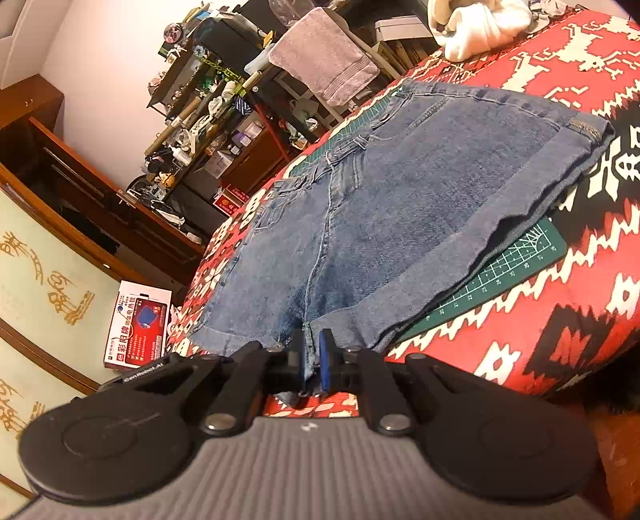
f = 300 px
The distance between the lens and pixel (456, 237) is 6.8 in.
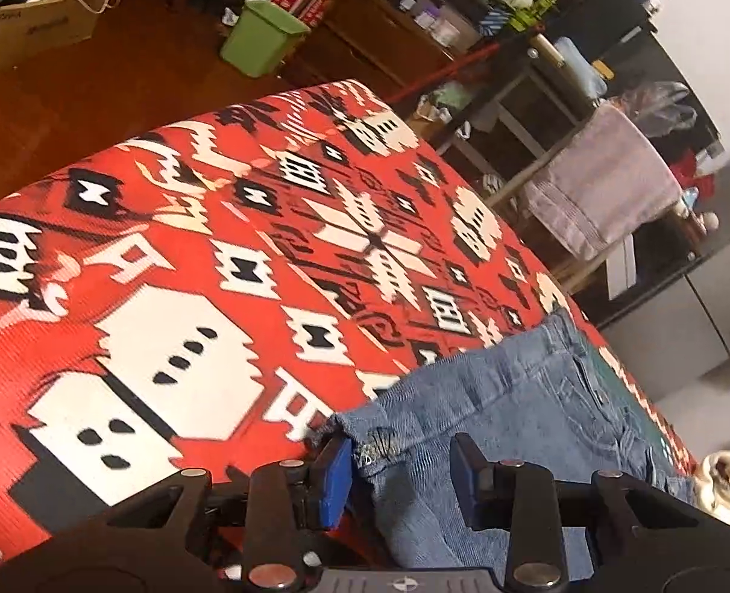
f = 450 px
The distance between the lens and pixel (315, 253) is 9.3 in.
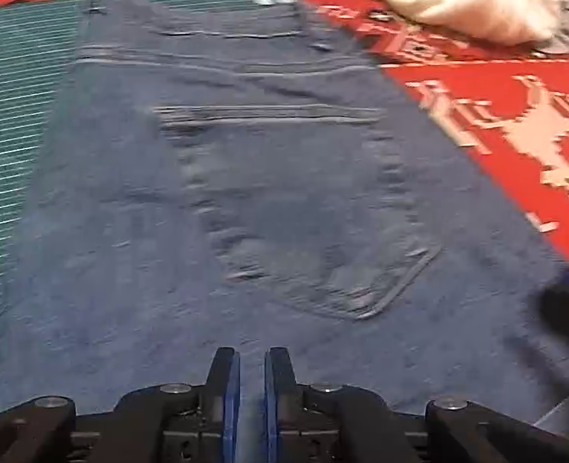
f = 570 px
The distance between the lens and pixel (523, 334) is 8.8 in.
